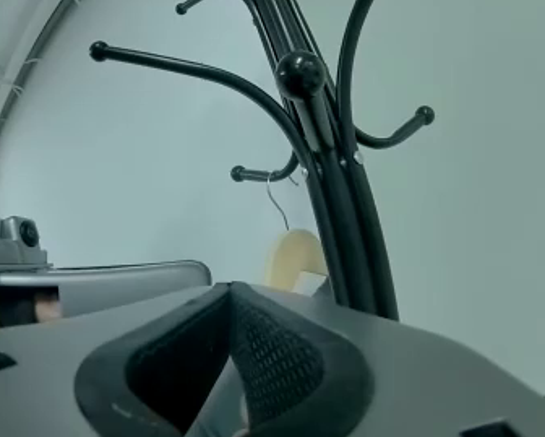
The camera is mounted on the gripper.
Prompt: From the camera, how far is pixel x=188, y=80?
Response: 0.552 m.

Prompt: From the camera, how far is pixel x=443, y=93?
Response: 0.477 m.

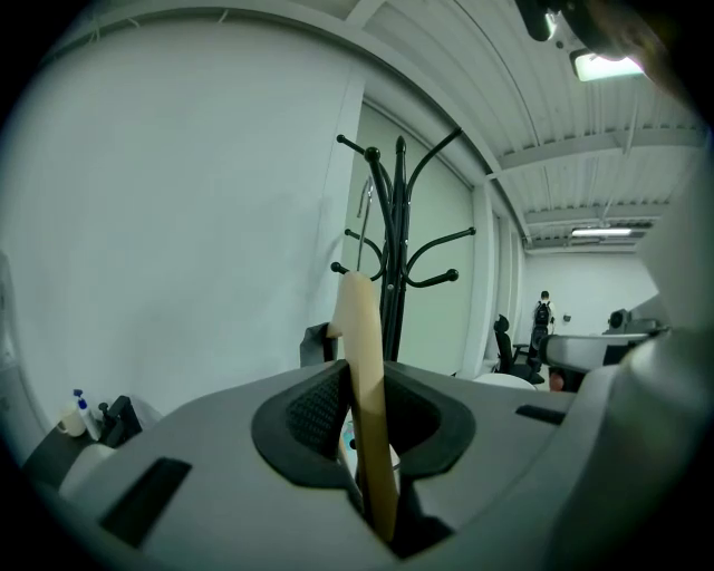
Prompt: From the camera, how far is the coat rack at x=395, y=251?
Response: 0.335 m.

Prompt: From the camera, how far is pixel x=370, y=225?
Response: 0.816 m.

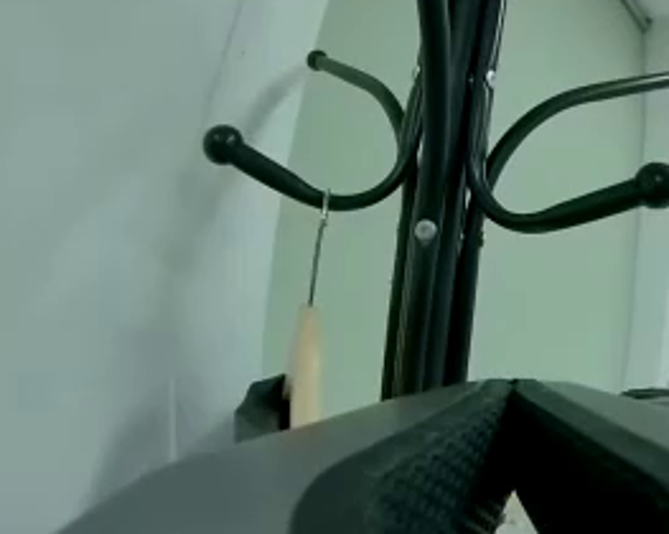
Prompt: From the camera, how far is pixel x=377, y=59?
Response: 0.631 m.

Prompt: From the camera, how far is pixel x=573, y=308?
Response: 1.062 m.

